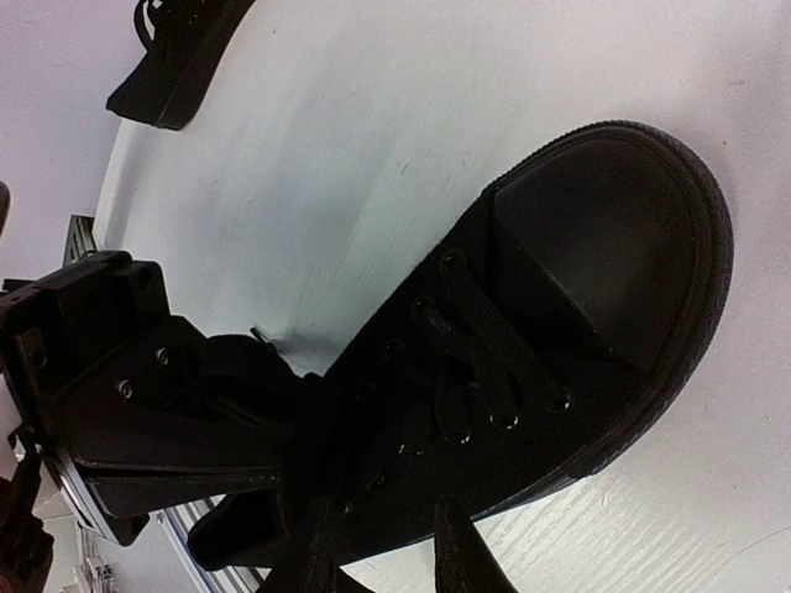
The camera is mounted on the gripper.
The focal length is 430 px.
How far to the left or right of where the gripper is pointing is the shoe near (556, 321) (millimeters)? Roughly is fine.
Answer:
39 millimeters to the right
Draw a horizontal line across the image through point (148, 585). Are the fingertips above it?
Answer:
yes
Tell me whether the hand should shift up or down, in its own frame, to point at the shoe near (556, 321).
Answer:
up
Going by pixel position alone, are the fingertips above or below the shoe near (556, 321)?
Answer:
below
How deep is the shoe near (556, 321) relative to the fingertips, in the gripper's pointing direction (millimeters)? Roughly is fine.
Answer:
24 millimeters
